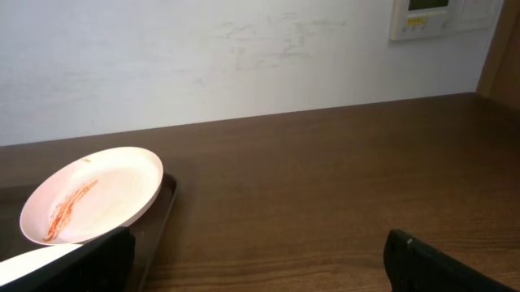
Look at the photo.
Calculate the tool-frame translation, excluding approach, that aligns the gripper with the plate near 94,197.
Move the gripper 24.7 centimeters to the left and 16.4 centimeters down.
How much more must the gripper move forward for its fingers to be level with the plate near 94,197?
It's 25.1 centimeters.
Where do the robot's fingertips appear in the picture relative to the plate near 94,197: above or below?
In the picture, the robot's fingertips are below the plate near 94,197.
